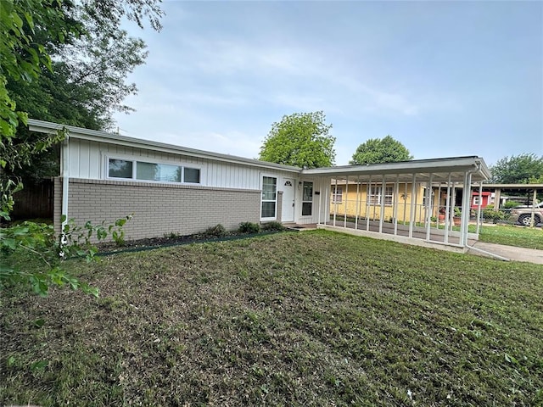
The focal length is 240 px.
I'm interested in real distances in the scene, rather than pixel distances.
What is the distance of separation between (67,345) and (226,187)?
20.8 feet

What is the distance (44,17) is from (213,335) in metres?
2.84

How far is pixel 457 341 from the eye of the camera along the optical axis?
257 cm

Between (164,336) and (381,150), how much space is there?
31.7 m

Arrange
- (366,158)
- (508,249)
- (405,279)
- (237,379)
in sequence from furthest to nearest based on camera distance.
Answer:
1. (366,158)
2. (508,249)
3. (405,279)
4. (237,379)

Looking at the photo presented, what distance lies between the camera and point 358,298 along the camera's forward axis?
3.49 meters

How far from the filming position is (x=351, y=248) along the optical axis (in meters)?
6.57

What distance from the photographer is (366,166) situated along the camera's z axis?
28.0ft

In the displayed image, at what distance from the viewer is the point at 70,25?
1.68 m

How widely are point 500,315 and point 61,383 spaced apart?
4.73 m

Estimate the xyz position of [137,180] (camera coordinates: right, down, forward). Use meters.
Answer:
(-3.48, -0.61, 6.34)

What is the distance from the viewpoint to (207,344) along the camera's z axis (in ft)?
7.84

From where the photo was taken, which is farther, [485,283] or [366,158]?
[366,158]

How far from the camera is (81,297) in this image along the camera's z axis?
3.15 metres

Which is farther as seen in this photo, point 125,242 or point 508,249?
point 508,249

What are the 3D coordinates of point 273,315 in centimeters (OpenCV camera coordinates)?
(3, 136, 296)

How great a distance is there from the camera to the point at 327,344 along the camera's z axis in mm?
2479

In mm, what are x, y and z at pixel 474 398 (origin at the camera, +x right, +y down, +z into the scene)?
(1571, 1512, 1886)

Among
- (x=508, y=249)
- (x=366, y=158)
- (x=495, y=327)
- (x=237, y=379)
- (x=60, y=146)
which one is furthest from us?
(x=366, y=158)

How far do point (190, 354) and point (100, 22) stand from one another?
6.75 metres

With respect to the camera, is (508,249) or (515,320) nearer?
(515,320)

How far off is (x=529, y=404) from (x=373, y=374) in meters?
1.12

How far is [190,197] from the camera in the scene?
290 inches
